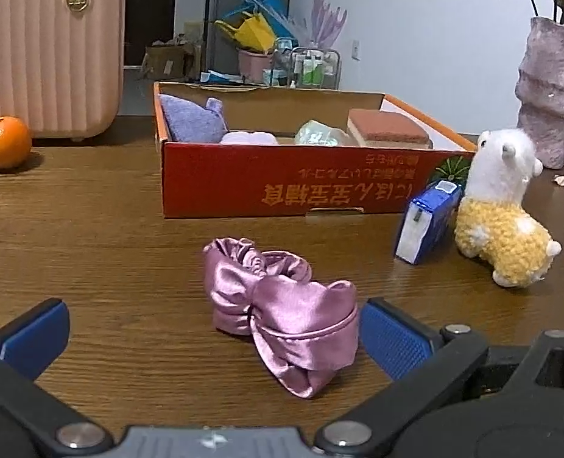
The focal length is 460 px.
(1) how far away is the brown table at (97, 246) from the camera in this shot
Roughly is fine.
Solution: Roughly 33 cm.
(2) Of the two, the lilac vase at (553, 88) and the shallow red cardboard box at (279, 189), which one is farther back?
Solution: The lilac vase, by depth.
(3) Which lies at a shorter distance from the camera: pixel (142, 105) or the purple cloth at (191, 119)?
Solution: The closer one is the purple cloth at (191, 119).
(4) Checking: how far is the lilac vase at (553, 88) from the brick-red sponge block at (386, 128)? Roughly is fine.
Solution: ~38 cm
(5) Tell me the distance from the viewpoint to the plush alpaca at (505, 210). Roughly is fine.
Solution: Depth: 36 cm.
